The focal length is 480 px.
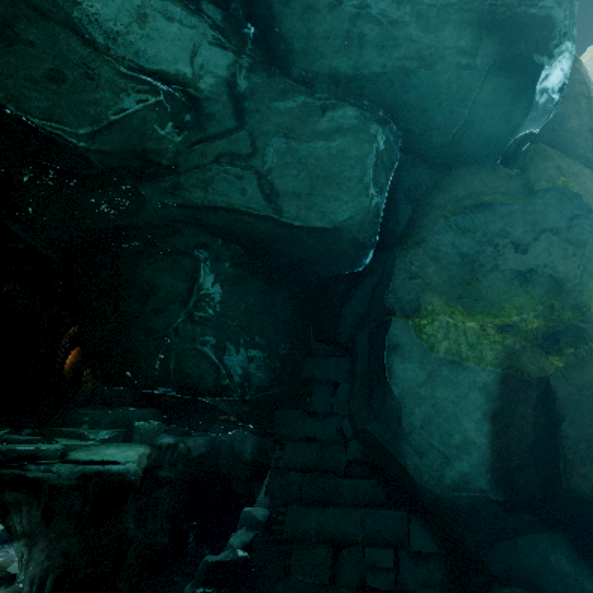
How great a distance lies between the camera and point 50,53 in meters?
4.77

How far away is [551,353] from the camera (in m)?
5.09

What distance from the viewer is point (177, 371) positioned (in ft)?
21.7

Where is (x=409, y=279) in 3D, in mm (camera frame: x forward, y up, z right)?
(6154, 230, 1480)

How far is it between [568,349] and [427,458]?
193 centimetres

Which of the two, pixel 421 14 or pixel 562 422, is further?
pixel 421 14

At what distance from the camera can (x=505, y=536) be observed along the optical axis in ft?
16.7

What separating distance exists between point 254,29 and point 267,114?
118cm

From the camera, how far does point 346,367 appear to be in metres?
8.00

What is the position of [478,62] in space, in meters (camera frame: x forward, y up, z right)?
(5.40, 2.90, 2.25)

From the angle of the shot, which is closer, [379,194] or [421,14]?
[421,14]

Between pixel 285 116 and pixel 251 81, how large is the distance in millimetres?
626

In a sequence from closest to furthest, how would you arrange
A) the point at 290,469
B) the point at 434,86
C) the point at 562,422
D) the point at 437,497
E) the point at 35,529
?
the point at 562,422 < the point at 437,497 < the point at 434,86 < the point at 290,469 < the point at 35,529

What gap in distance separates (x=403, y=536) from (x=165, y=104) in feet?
21.4

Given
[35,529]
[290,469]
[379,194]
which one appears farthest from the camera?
[35,529]

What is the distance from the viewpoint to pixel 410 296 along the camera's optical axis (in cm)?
602

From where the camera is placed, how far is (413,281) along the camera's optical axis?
6.12 meters

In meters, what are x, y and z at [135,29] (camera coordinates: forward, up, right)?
(5.12, 2.91, -1.74)

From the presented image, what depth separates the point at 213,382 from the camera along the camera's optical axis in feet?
22.1

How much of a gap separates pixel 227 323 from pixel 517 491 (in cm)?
402

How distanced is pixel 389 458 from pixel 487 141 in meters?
4.54

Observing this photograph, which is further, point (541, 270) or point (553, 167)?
point (553, 167)

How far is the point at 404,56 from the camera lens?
5520mm
